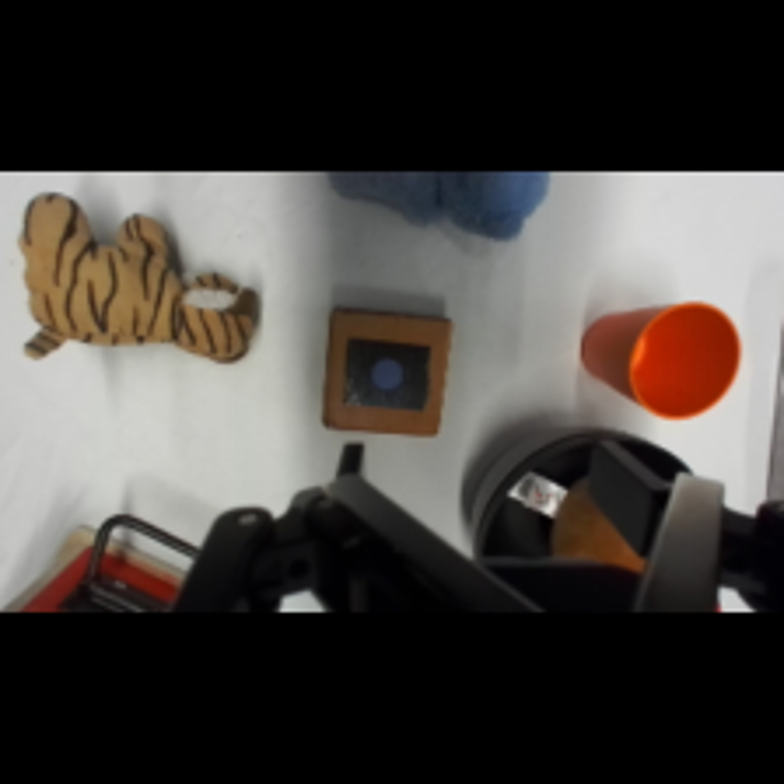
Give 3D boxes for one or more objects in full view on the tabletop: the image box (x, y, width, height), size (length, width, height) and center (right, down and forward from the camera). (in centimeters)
- tiger plush toy: [21, 196, 238, 168], [12.1, 8.9, 7.2], [-15.5, -6.9, 28.5] cm
- orange cup: [581, 304, 161, 116], [7.8, 7.7, 8.2], [19.6, -2.7, 32.7] cm

